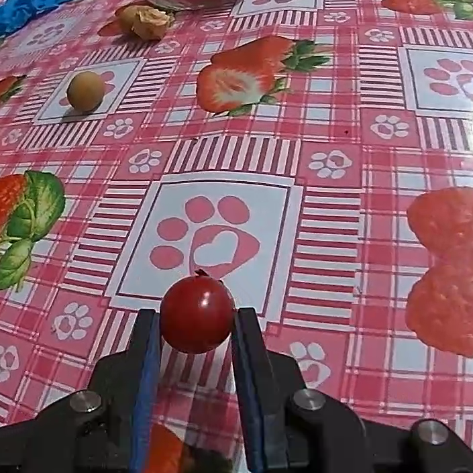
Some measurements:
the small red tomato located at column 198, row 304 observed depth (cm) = 11
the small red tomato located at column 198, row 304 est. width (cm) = 2
